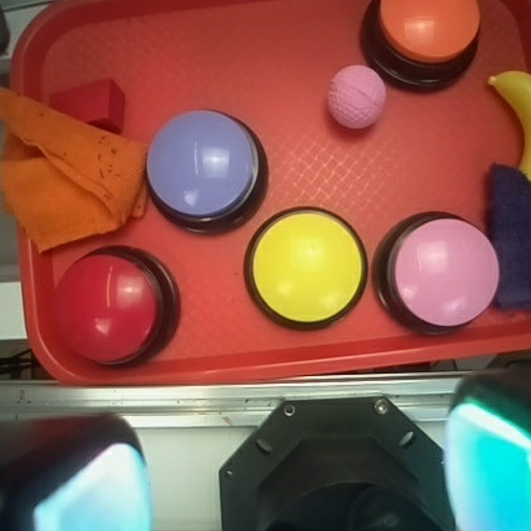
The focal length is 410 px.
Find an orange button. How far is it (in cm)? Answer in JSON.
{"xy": [425, 23], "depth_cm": 27.2}
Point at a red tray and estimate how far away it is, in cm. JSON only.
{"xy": [236, 36], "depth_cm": 31.0}
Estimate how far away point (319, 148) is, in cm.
30.7
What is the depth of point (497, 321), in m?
0.30
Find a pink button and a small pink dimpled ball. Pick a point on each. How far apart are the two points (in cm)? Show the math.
Pink button: pixel (446, 270), depth ≈ 27.5 cm
Small pink dimpled ball: pixel (356, 96), depth ≈ 27.6 cm
Difference across the image ≈ 13.2 cm
Depth difference = 27.6 − 27.5 = 0.1 cm
Straight-line distance = √(difference across the image² + depth difference²) = √(13.2² + 0.1²) = 13.2 cm
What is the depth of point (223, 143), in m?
0.28
